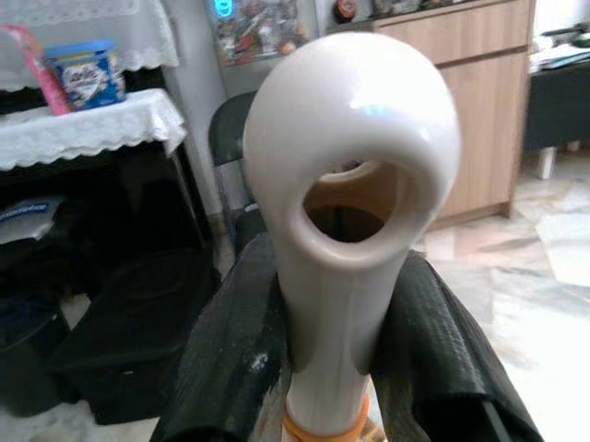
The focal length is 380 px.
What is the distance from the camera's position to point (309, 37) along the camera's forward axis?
1.416 metres

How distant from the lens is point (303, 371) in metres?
0.079

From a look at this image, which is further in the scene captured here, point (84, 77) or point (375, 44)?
point (84, 77)

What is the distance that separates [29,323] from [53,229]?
25.4 centimetres

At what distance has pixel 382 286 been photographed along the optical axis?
63 millimetres

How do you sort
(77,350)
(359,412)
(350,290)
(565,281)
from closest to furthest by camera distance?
(350,290) < (359,412) < (77,350) < (565,281)

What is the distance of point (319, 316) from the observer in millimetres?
65

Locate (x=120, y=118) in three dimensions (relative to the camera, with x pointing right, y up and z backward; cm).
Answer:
(-48.7, 27.6, -102.1)

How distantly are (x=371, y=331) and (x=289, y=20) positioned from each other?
5.059 feet

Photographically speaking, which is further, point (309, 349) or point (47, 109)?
point (47, 109)

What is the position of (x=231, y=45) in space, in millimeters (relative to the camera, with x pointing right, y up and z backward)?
(-243, 627, -1350)

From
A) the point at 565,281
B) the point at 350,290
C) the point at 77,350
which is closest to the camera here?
the point at 350,290

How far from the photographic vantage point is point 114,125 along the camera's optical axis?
3.356ft

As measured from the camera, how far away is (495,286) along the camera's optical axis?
1210mm

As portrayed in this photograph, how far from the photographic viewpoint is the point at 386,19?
115.9cm

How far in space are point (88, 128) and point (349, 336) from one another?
3.746ft

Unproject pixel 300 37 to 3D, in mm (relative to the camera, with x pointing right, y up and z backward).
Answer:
(6, 683, -1406)

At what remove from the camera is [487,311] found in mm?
1123

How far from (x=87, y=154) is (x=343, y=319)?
114.3cm

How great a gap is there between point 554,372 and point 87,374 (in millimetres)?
1130

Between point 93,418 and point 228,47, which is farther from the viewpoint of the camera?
point 228,47

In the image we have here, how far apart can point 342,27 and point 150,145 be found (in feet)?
2.965

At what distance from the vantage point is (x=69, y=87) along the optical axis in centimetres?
103.8
